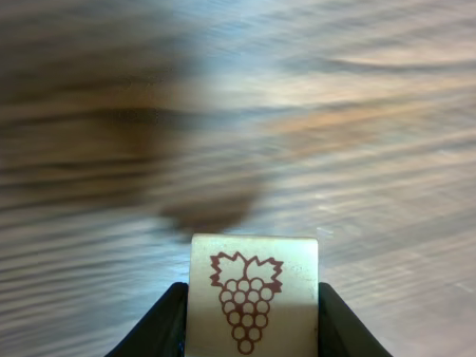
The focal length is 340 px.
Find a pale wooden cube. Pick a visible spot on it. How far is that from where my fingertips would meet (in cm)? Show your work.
Where the fingertips would meet: pixel (238, 303), depth ≈ 9.5 cm
Pale wooden cube: pixel (253, 271), depth ≈ 8.4 cm
Ahead = object depth − fingertip depth = 8.4 − 9.5 = -1.1 cm
Right of the fingertips ≈ 0.4 cm
Down from the fingertips ≈ -1.2 cm
Straight-line distance = √(ahead² + right² + down²) = √((-1.1)² + 0.4² + (-1.2)²) = 1.7 cm
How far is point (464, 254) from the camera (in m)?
0.161
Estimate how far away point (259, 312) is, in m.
0.082
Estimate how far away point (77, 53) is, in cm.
9.2
